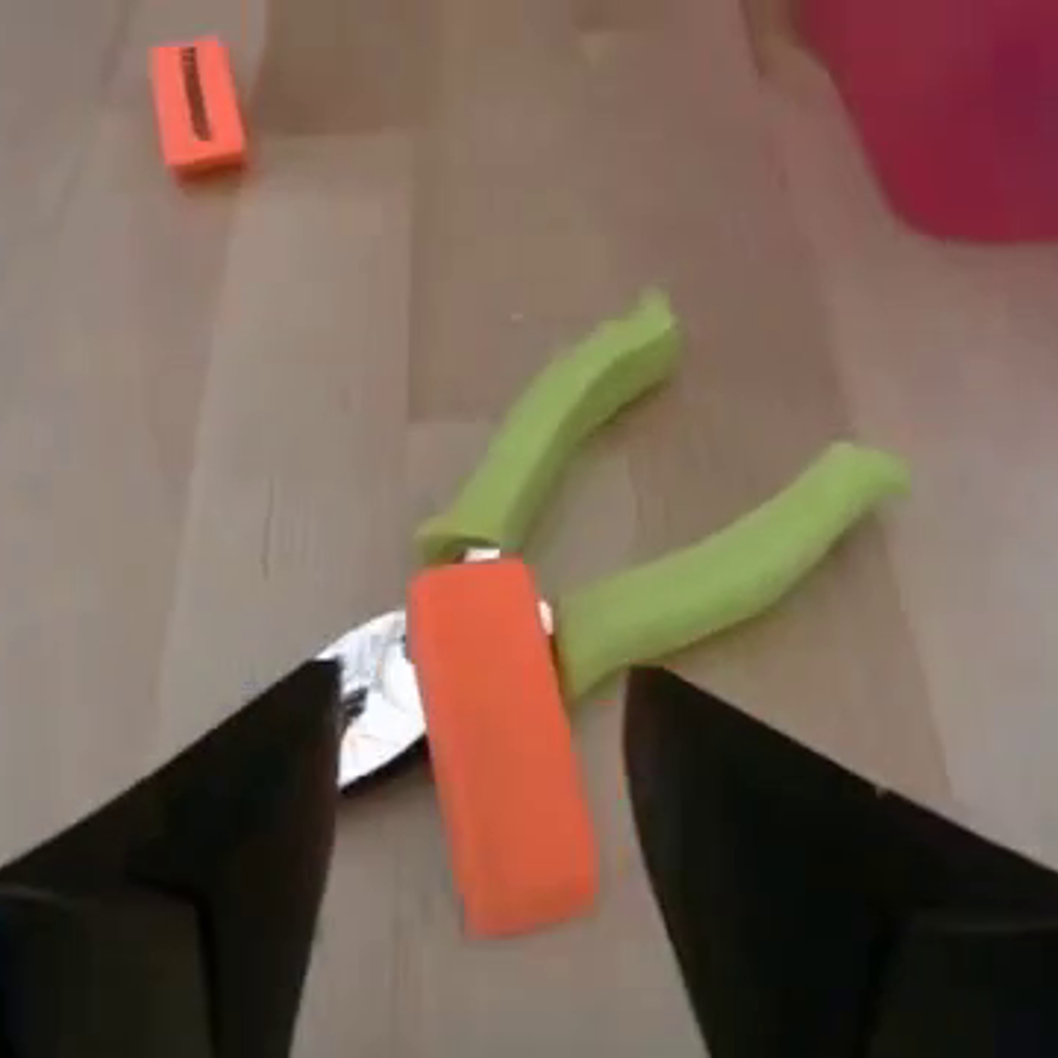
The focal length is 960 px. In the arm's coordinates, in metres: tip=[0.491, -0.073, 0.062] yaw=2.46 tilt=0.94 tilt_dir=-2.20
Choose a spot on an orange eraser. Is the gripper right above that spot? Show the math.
Orange eraser: pixel (515, 812)
Going straight down, the gripper lands at: (477, 832)
Gap right in the picture ≈ 0.006 m
Gap up in the picture ≈ 0.004 m
Picture right, in the arm's axes = (cos(yaw), sin(yaw)) = (cos(2.46), sin(2.46)) = (-0.777, 0.630)
Picture up, in the arm's axes = (-sin(yaw), cos(yaw)) = (-0.630, -0.777)
Move = gap right × picture right + gap up × picture up = 0.006 × (-0.777, 0.630) + 0.004 × (-0.630, -0.777) = (-0.007, 0.001) m
Target = tip + move = (0.491, -0.073) + (-0.007, 0.001) = (0.484, -0.072) m
Distance to move = √((-0.007)² + 0.001²) = 0.007 m
Lined up (within 0.02 m)? 0.007 < 0.02, so yes
